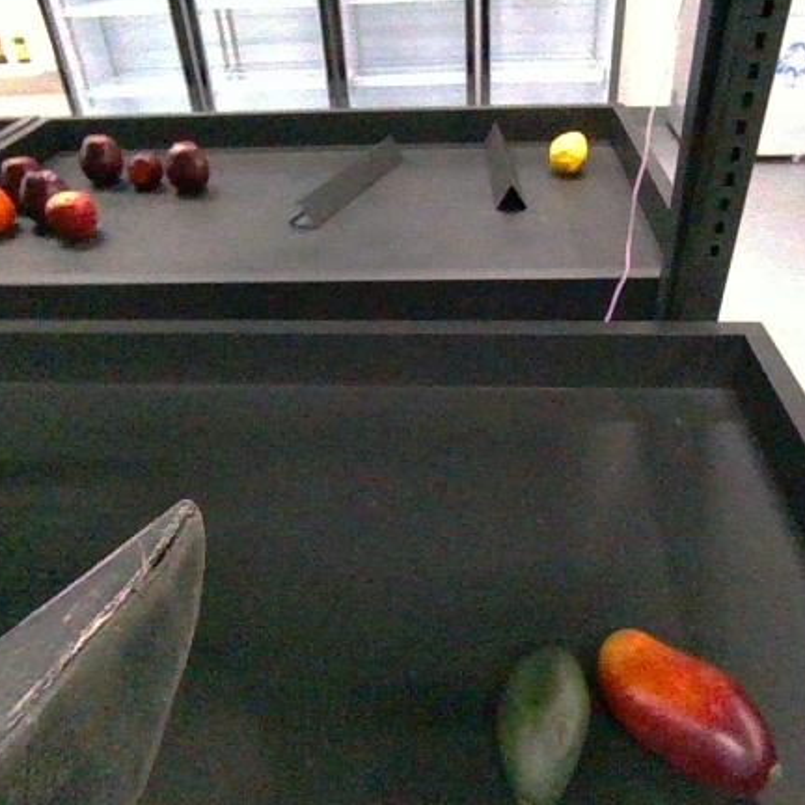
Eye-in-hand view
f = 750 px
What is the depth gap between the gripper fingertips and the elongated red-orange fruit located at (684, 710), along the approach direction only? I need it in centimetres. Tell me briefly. 21.4 cm more.
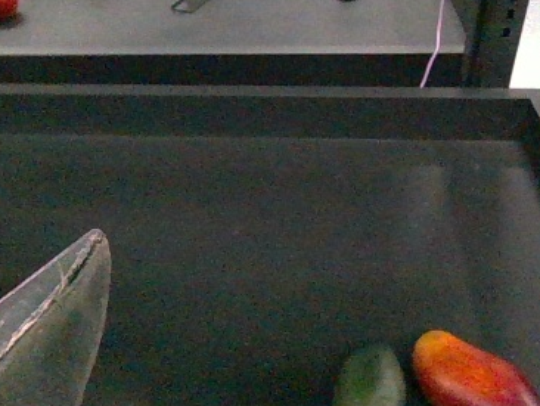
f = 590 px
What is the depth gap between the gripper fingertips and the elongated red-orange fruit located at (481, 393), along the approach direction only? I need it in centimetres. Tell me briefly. 21.7 cm more.
